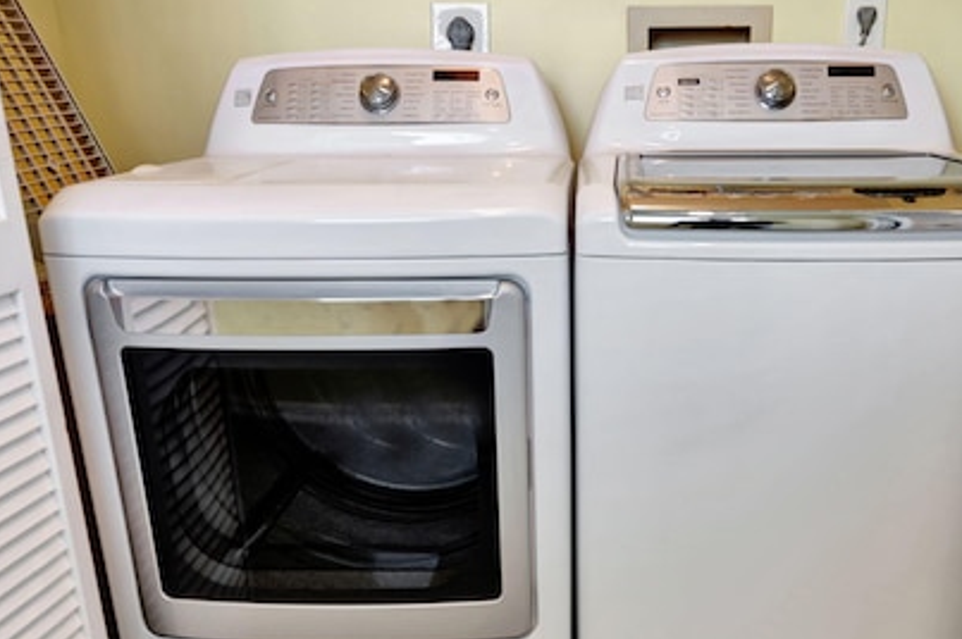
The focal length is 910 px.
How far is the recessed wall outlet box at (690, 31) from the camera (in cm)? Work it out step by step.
Edge pixels: (626, 29), (772, 28)
True size ≈ 25.7 cm
Apparent size = √((772 - 626)² + (29 - 28)²) = 146 px
Depth = focal length · true size / apparent size = 910 · 25.7 / 146 = 160.2 cm
